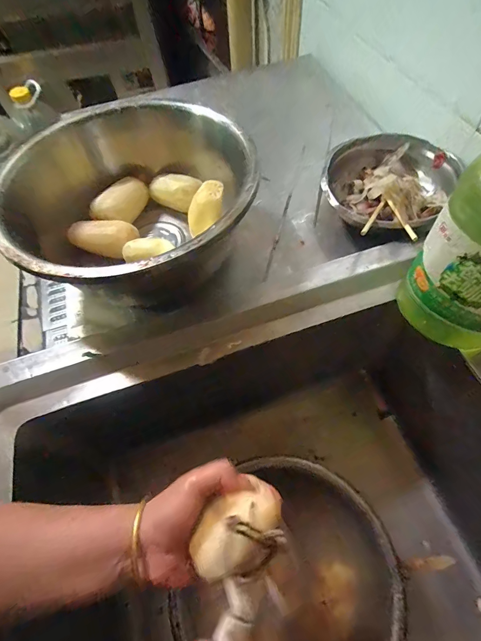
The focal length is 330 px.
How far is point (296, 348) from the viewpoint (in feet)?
1.63

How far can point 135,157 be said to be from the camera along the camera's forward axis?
23.76 inches

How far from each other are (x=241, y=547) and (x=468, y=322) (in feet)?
0.97

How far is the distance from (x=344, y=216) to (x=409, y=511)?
1.584 feet

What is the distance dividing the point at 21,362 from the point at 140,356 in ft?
0.45

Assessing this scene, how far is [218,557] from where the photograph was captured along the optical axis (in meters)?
0.26

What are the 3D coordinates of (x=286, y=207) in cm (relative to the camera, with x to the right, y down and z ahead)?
(7.5, -18.6, 54.7)

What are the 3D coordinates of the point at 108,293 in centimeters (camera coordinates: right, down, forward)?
(-16.8, -3.4, 42.3)

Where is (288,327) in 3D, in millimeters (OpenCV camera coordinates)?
(60, 8, 409)

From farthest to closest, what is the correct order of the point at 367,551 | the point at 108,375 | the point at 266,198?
the point at 266,198, the point at 367,551, the point at 108,375

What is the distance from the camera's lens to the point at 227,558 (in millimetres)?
260

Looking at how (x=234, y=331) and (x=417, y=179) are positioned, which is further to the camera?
(x=417, y=179)

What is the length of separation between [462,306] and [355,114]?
0.59 metres

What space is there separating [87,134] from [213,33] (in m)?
1.65

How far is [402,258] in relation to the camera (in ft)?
1.45

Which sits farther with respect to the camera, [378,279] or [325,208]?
[325,208]

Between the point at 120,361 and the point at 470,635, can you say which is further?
the point at 470,635

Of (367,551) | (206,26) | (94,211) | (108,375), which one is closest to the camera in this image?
(108,375)

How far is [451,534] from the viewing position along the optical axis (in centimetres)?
50.8

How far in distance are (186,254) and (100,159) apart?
0.41 m

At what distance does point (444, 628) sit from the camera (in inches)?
18.17

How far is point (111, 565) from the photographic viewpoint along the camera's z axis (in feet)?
0.87

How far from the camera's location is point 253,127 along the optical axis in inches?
28.96
